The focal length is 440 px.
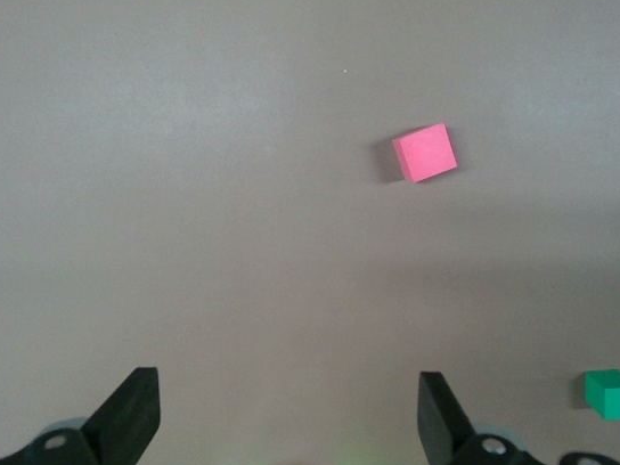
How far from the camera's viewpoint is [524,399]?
0.675m

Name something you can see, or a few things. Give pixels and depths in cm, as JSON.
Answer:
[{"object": "green cube", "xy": [612, 394], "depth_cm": 61.8}, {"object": "red cube", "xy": [425, 153], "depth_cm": 55.7}]

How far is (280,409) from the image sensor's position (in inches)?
27.42

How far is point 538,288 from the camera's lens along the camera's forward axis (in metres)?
0.643

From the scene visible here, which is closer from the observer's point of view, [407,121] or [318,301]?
[407,121]

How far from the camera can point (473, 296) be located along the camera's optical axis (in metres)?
0.649

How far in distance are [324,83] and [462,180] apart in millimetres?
235

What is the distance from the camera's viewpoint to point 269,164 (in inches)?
24.70

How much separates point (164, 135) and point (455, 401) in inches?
23.06

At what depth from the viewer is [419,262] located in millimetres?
643

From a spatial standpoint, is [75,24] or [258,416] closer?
[75,24]

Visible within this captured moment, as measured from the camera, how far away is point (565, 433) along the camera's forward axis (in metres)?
0.683

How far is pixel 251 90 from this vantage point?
61.0 cm

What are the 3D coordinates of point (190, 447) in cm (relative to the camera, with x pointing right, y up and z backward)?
(-19.3, -34.8, -71.6)

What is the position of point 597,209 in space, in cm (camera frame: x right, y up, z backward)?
(41.0, 3.3, -61.7)

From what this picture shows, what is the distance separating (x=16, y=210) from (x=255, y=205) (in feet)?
1.175

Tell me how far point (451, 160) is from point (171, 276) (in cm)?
43.2

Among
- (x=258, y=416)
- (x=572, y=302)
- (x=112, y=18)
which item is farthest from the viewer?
(x=258, y=416)
